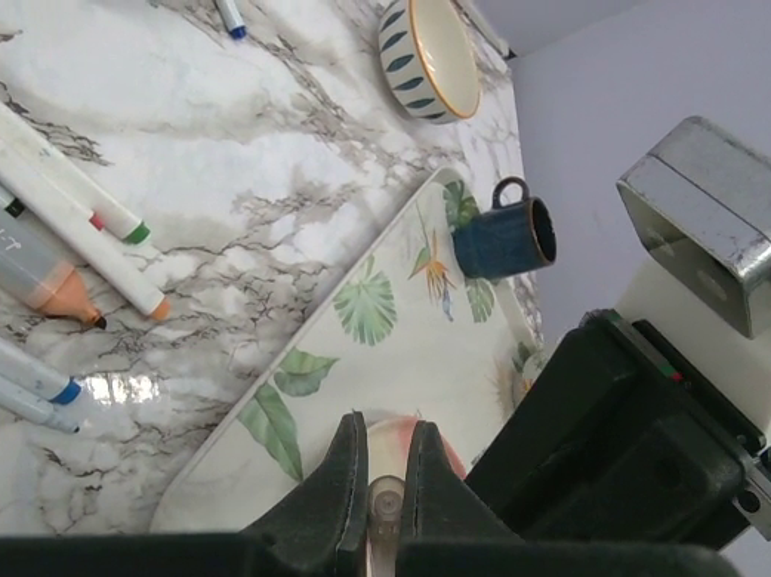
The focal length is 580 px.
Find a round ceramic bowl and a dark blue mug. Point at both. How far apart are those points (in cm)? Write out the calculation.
Round ceramic bowl: pixel (423, 62), depth ≈ 44.1 cm
Dark blue mug: pixel (509, 240), depth ≈ 51.0 cm
Offset in the image plane ≈ 14.4 cm
Depth offset = 51.0 - 44.1 = 6.9 cm
Straight-line distance = sqrt(offset in the image plane^2 + depth offset^2) = sqrt(14.4^2 + 6.9^2) = 16.0 cm
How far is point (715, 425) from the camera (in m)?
0.15
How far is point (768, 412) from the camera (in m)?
0.15
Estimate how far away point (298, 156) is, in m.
0.38
